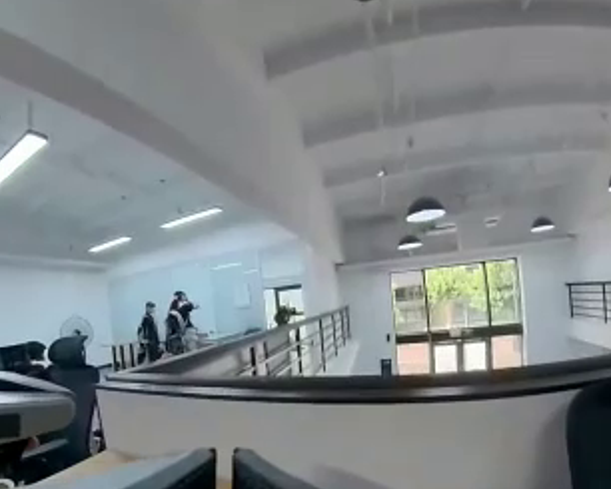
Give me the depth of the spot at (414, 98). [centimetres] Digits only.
407.9
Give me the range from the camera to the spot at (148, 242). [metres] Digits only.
6.016
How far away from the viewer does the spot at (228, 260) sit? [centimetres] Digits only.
576.2
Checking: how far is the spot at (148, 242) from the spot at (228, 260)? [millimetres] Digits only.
1940
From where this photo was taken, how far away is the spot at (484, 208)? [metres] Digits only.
6.388
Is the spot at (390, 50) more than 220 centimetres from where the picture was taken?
Yes.
